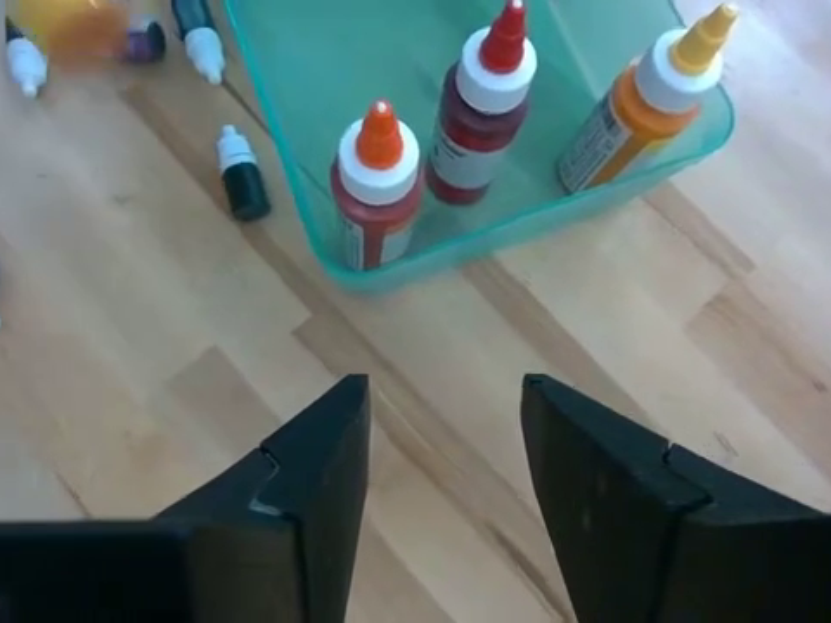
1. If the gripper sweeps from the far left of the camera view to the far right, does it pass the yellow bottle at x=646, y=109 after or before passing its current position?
after
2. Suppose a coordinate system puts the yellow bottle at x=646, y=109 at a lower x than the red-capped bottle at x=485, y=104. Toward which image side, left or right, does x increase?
left
